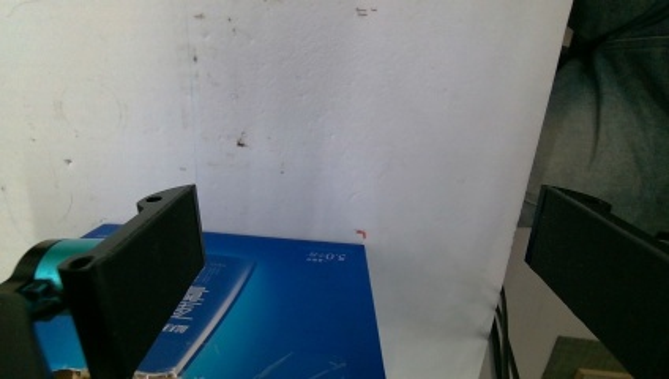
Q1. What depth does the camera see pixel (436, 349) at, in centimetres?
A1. 36.2 centimetres

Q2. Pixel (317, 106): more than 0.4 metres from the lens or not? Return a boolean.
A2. false

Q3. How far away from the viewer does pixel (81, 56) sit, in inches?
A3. 10.7 inches

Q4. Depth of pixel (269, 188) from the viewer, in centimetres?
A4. 30.7 centimetres

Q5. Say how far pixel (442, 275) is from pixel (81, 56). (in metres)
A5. 0.369 metres

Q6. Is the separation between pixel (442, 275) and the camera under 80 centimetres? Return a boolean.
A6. true

